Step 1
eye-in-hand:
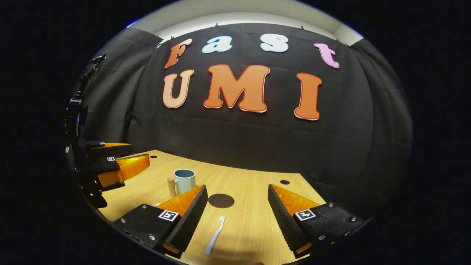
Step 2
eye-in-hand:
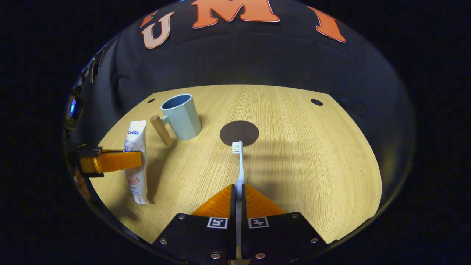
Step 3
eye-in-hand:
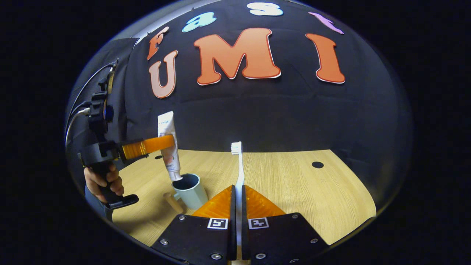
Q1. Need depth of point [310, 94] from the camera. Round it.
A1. Roughly 38 cm.

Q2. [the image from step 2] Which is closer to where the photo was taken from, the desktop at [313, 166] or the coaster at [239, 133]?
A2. The desktop.

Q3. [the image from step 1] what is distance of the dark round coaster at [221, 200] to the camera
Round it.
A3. Roughly 34 cm.

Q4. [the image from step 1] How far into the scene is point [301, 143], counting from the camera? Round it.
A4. Roughly 59 cm.

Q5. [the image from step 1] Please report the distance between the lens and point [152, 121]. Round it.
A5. Roughly 79 cm.

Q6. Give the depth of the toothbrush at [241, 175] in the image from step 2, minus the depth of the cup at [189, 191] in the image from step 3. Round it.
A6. -6 cm.

